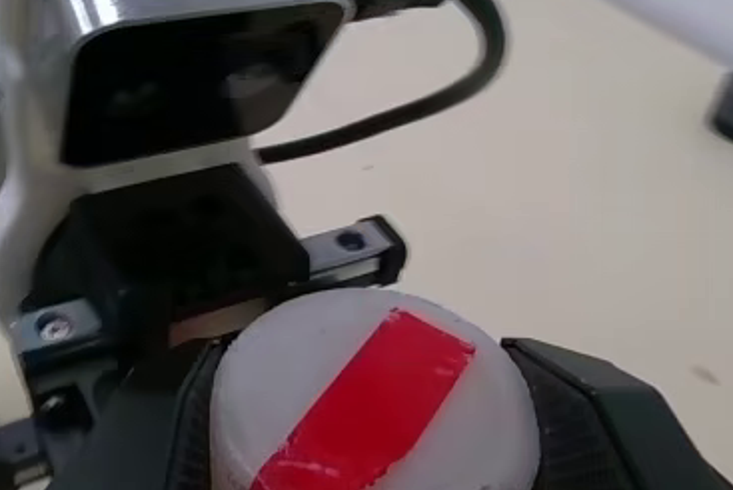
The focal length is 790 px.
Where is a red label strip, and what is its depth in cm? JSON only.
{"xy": [370, 415], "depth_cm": 8.5}
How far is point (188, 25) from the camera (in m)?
0.109
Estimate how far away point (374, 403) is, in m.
0.086
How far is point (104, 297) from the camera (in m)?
0.137
